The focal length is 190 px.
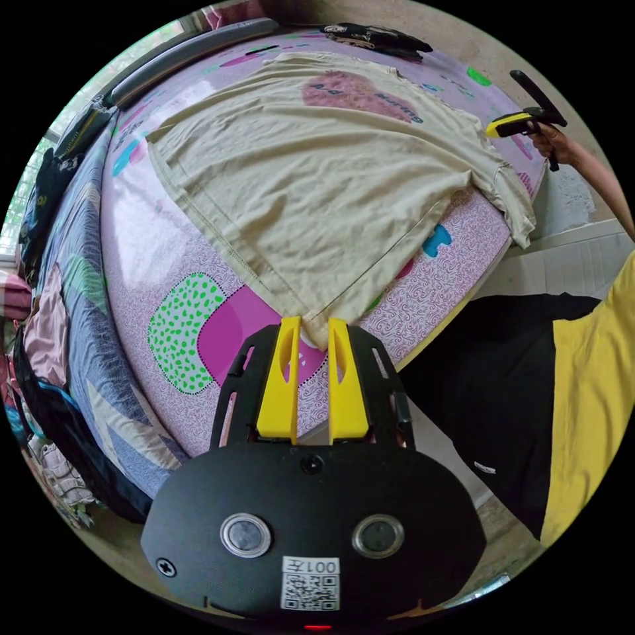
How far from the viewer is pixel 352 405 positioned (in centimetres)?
7.1

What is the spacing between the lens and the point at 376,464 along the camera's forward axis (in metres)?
0.05

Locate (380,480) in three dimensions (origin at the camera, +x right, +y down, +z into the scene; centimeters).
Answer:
(1.8, 4.6, 4.1)

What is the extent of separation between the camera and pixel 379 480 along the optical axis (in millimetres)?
41

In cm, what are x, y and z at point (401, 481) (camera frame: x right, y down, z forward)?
(2.4, 4.7, 4.0)

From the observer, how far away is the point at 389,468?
44 mm

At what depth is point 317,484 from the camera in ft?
0.14

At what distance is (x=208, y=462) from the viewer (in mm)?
43

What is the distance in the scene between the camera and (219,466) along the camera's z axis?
0.138ft

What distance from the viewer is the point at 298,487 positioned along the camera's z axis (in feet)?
0.13

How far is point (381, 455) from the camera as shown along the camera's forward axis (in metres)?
0.05

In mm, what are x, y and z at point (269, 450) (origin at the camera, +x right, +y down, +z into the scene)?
(-16, 40, 49)
